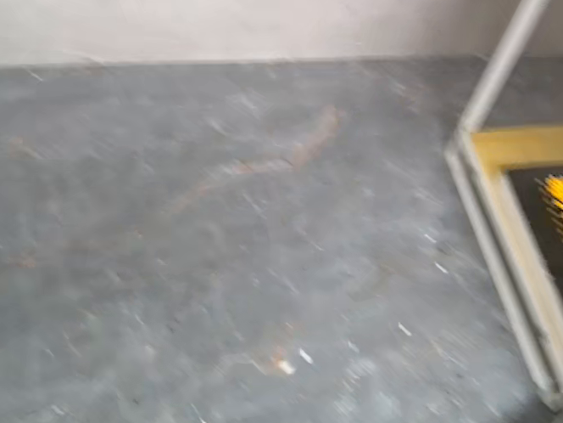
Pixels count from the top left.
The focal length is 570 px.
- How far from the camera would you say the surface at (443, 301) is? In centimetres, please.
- Looks like 41.6 cm.
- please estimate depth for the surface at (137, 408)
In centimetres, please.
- It's about 36.3 cm away.
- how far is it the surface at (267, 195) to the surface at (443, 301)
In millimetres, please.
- My estimate is 152 mm.
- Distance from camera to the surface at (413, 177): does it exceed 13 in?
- Yes.
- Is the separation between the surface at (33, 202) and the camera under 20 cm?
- No.
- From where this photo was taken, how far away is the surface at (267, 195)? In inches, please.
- It's roughly 17.7 in from the lens.
